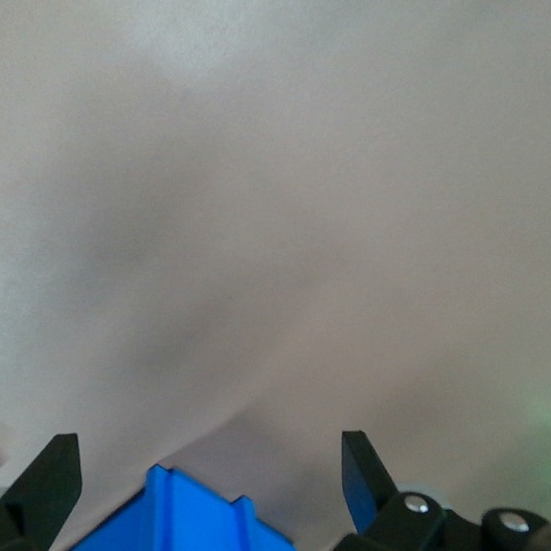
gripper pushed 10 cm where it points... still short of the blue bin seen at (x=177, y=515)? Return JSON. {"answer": true}
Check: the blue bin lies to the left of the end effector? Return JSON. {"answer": true}
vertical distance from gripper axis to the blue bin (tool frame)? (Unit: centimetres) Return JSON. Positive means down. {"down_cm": 20.9}
